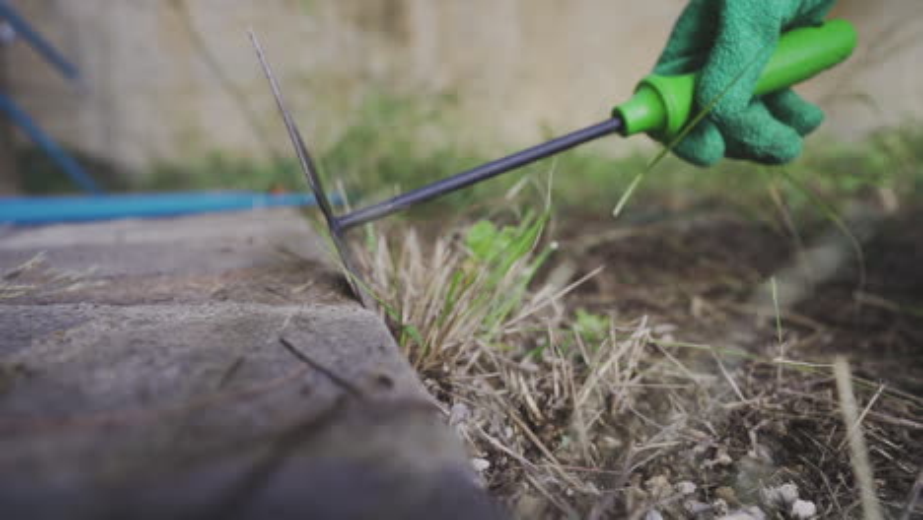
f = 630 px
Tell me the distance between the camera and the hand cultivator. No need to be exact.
12 inches
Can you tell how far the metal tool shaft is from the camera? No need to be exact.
12 inches
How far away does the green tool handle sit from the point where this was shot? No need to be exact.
12 inches
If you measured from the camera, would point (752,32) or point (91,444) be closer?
Point (91,444)
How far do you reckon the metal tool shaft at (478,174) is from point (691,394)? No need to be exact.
6 inches
